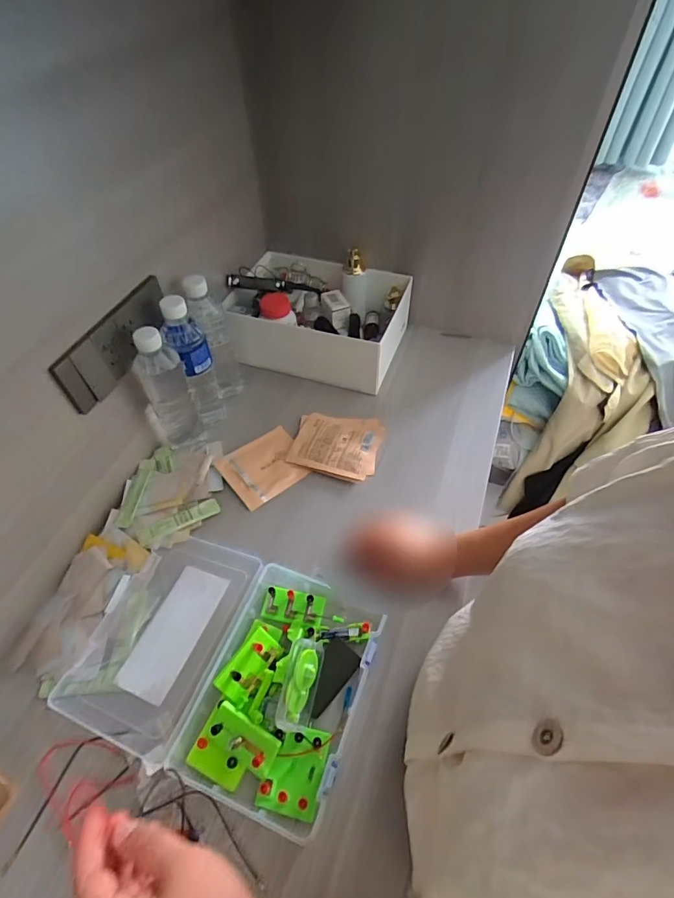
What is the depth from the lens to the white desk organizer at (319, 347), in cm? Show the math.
Edge pixels: (223, 302), (404, 335)
Real size parallel to the image plane ≈ 33.5 cm
Size in pixels = √((404 - 223)² + (335 - 302)²) = 184 px
Focal length ≈ 450 px
Depth = focal length · real size / size in pixels = 450 · 33.5 / 184 = 81.9 cm
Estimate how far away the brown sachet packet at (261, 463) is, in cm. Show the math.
Edge pixels: (226, 483), (293, 439)
Real size parallel to the image plane ≈ 12.4 cm
Size in pixels = √((293 - 226)² + (483 - 439)²) = 80 px
Depth = focal length · real size / size in pixels = 450 · 12.4 / 80 = 69.8 cm
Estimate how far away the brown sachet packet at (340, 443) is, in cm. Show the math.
Edge pixels: (293, 438), (376, 460)
Real size parallel to the image plane ≈ 13.6 cm
Size in pixels = √((376 - 293)² + (460 - 438)²) = 86 px
Depth = focal length · real size / size in pixels = 450 · 13.6 / 86 = 71.2 cm
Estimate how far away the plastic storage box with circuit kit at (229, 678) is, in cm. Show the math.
Edge pixels: (54, 688), (320, 821)
Real size parallel to the image plane ≈ 33.5 cm
Size in pixels = √((320 - 54)² + (821 - 688)²) = 297 px
Depth = focal length · real size / size in pixels = 450 · 33.5 / 297 = 50.8 cm
